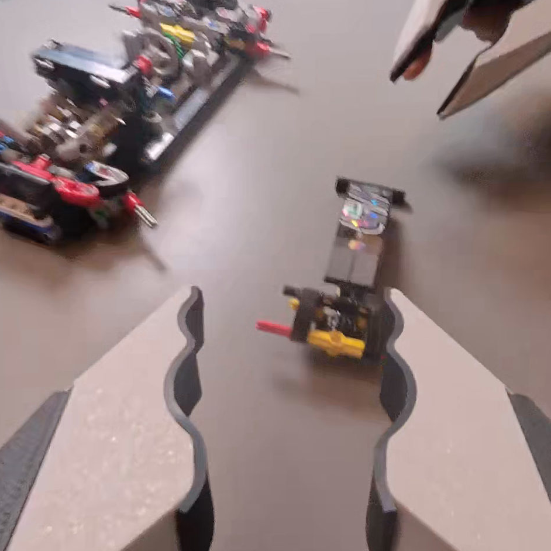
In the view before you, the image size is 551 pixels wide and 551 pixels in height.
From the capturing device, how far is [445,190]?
0.285 m

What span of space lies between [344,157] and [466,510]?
0.257m

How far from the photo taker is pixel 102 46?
14.17 inches

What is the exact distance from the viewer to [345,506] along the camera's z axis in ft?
0.573

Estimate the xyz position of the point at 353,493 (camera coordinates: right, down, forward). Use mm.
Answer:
(32, 88, 178)

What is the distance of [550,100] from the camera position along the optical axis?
343 millimetres

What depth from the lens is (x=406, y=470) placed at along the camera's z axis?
0.072 meters

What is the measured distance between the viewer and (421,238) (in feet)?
0.859

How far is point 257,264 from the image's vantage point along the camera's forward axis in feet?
0.811

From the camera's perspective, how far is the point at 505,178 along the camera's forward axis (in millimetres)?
293

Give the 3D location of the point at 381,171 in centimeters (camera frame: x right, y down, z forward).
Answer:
(6.5, -6.1, 29.4)

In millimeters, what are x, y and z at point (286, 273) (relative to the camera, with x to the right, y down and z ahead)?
(7, 0, 245)

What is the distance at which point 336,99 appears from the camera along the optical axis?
1.096 ft
